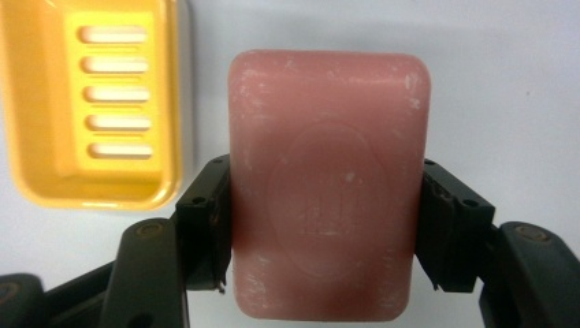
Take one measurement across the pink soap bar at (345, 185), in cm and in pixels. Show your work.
Real span ≈ 4.5 cm
Opposite edges: (233, 185), (420, 185)
Apparent span = 420 - 233 = 187 px
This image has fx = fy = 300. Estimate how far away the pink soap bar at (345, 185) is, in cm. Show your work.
Depth = focal length × real span / apparent span = 300 × 4.5 / 187 = 7.2 cm
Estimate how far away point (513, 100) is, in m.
0.178
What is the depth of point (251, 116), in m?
0.066
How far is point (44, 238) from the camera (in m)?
0.208
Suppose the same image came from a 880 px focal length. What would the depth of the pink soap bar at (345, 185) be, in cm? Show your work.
Depth = focal length × real span / apparent span = 880 × 4.5 / 187 = 21.2 cm
